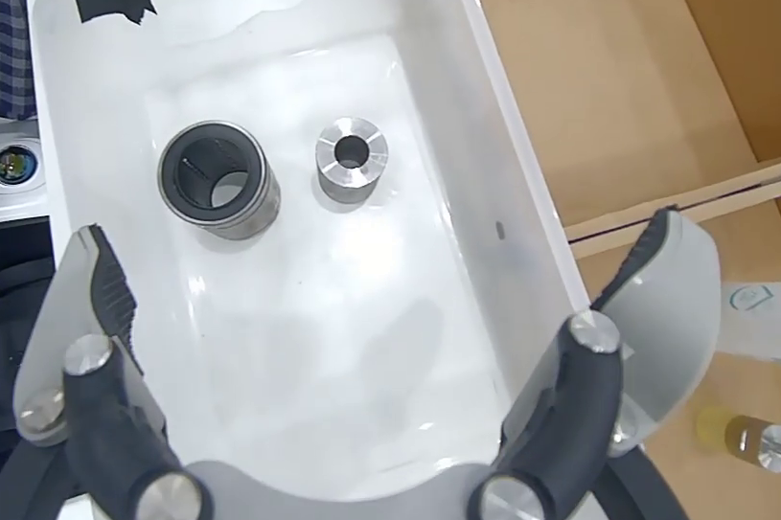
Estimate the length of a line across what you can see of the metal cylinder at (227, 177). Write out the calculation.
True span ≈ 4.9 cm
Edges: (168, 205), (266, 160)
Apparent span = √((266 − 168)² + (205 − 160)²) = 108 px
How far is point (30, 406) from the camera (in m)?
0.08
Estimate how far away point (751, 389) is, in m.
0.27
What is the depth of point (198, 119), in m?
0.29
